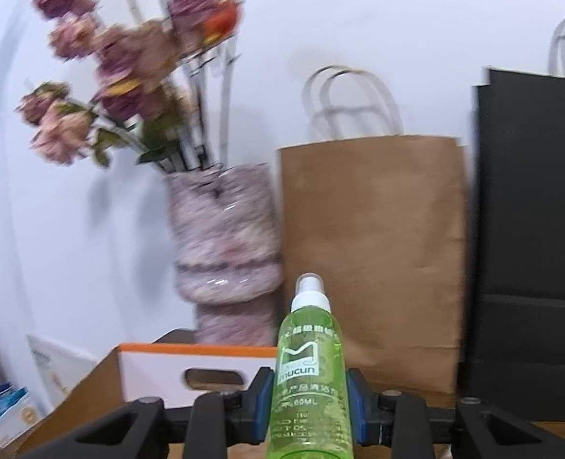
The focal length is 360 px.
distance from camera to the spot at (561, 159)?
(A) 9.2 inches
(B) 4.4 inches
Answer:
(A) 9.2 inches
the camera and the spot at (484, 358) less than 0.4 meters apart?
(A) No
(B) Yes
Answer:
(B) Yes
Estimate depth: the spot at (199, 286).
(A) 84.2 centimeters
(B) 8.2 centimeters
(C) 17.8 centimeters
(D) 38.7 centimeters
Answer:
(D) 38.7 centimeters
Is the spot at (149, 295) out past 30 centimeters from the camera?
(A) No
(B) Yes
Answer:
(B) Yes
